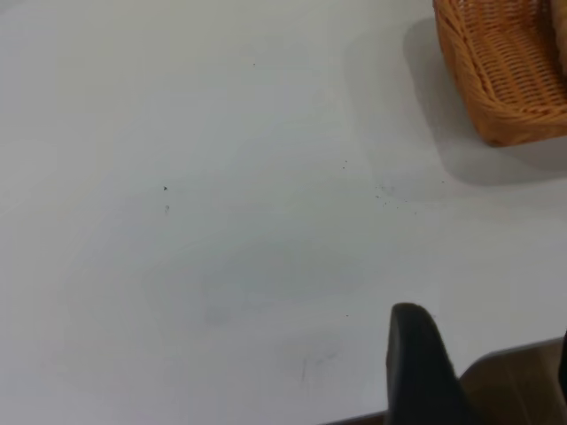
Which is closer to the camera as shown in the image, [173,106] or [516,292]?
[516,292]

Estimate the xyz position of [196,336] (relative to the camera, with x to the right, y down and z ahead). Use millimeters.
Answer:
(-79, 100, 459)

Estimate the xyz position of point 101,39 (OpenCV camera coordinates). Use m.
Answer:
(-0.212, -0.203, 0.616)

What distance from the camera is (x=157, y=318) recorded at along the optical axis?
0.469m

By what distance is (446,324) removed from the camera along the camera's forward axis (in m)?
0.444

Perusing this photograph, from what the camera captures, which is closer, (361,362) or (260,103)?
(361,362)

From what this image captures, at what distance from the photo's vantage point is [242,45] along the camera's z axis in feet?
1.946

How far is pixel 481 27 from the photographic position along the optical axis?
539mm

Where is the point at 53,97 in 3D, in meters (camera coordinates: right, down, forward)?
(-0.253, -0.130, 0.587)

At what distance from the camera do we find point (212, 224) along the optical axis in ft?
1.654

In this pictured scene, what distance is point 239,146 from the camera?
53.8 centimetres

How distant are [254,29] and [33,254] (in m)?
0.327

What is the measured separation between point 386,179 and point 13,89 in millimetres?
415

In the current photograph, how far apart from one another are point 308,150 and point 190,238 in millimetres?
142

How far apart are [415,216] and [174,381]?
0.822 ft

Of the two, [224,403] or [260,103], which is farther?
[260,103]

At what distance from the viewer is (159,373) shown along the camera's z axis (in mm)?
449

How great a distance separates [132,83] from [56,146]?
0.338ft

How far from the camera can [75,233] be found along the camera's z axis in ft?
1.685

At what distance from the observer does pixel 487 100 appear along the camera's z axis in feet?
1.378

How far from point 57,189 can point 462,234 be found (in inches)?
15.23
